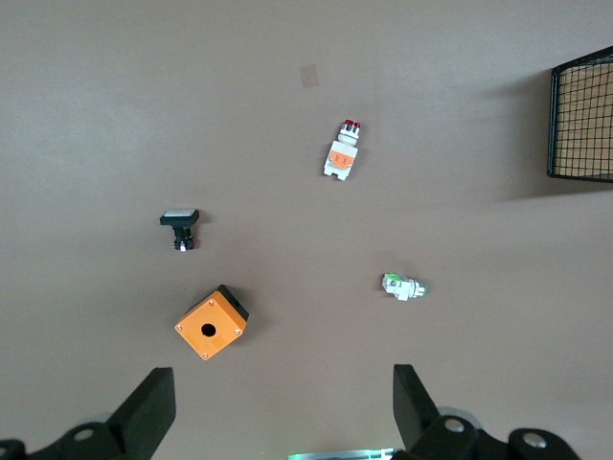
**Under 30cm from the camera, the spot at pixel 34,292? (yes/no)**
no

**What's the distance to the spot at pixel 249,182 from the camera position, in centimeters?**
56.4cm

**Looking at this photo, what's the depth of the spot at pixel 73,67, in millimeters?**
527mm

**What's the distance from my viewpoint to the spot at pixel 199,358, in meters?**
0.631m

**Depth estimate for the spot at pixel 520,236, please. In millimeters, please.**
580mm

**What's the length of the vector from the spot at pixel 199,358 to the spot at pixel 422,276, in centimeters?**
39.8cm

